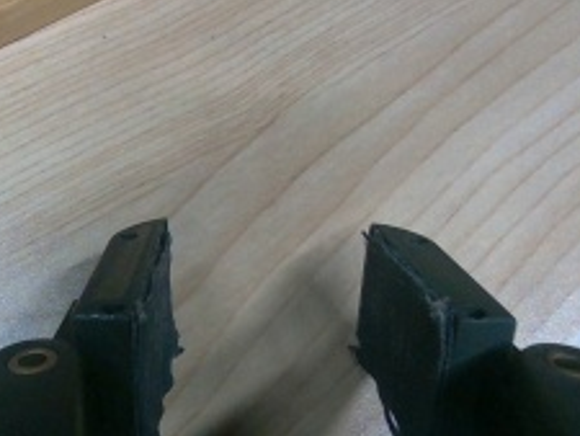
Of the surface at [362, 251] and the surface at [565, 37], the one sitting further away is the surface at [565, 37].
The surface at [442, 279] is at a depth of 8 centimeters.
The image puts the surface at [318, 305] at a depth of 11 centimeters.
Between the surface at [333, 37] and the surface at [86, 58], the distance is 6 centimeters.
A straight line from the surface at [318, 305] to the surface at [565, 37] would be 10 centimeters long.
